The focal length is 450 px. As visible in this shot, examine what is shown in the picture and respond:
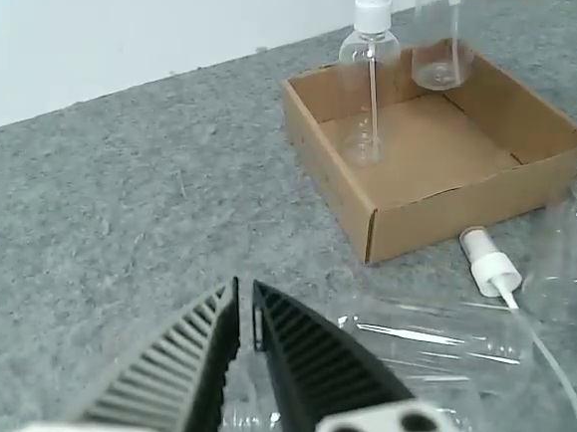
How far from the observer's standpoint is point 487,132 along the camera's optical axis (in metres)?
0.44

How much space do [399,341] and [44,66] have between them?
1.644 feet

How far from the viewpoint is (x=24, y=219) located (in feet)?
1.42

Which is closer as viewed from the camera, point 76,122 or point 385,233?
point 385,233

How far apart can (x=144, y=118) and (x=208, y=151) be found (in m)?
0.11

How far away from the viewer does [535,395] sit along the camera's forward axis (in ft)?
0.88

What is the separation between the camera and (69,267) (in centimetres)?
38.6

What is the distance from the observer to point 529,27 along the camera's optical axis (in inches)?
21.79

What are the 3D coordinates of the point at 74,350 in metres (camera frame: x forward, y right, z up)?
(0.330, -0.157, -0.099)

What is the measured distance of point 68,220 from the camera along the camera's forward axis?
1.393 ft

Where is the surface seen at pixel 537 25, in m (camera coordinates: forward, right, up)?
(0.554, 0.305, 0.234)

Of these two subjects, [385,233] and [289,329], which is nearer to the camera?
[289,329]

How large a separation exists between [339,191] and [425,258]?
8.3cm

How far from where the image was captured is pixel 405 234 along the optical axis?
0.33m

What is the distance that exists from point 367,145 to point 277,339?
13.93 inches

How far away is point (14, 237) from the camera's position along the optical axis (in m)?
0.42

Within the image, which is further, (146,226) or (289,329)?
(146,226)

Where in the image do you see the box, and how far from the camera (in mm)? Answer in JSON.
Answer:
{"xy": [448, 208], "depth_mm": 325}
